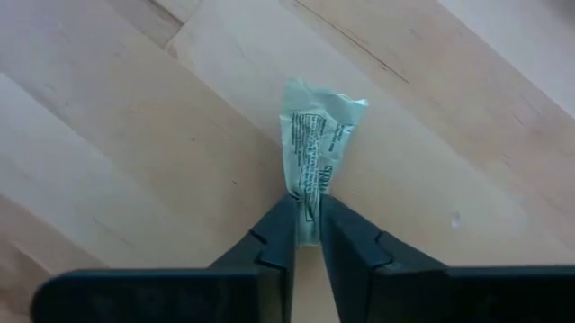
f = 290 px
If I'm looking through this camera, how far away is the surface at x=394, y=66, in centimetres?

I'd say 12.0 cm.

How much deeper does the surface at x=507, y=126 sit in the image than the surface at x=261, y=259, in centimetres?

6.1 cm.

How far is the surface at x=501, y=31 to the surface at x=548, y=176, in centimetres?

6.5 cm

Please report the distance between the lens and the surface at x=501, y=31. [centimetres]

Its depth is about 12.5 cm.

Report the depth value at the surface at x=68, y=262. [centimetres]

Approximately 10.7 cm.

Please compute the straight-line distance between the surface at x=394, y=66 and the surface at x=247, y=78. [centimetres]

Estimated: 6.0 cm.

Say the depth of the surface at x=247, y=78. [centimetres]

That's 11.5 cm.

